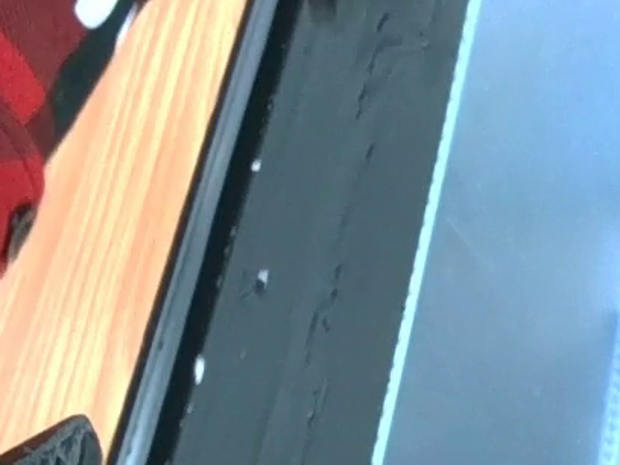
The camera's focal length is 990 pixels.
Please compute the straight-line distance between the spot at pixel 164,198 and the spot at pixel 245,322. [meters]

0.055 m

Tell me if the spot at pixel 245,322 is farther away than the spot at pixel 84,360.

Yes

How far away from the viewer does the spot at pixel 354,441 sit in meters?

0.384 m

